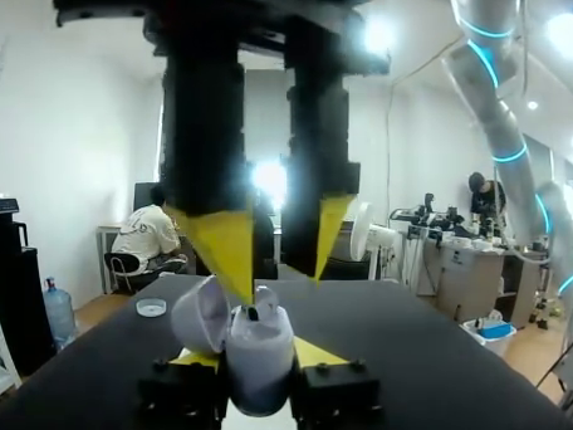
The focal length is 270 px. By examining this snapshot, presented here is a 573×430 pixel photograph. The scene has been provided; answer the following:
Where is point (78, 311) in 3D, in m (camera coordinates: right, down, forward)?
(-1.751, 0.785, 1.616)

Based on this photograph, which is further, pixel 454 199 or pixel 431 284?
pixel 454 199

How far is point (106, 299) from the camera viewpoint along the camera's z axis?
1.954 metres

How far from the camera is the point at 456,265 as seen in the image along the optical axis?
163.3cm

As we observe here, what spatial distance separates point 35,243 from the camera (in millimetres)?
1246

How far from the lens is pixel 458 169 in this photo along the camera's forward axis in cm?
278.9

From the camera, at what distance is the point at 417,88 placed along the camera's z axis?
2772 mm

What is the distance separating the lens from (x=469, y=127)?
108.42 inches

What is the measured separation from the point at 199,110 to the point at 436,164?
11.057 ft

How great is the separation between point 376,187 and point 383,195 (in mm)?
122

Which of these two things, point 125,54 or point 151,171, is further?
point 151,171

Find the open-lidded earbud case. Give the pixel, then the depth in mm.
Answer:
(259, 374), 77 mm

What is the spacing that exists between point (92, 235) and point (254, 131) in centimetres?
193.7

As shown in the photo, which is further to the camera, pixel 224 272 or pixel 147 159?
pixel 147 159

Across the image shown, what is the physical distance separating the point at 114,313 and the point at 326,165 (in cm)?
49.6

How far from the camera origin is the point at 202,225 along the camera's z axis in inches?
3.04

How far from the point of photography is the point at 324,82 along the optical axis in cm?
9.2

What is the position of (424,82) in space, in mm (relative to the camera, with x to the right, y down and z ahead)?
(1740, -1670, 2676)
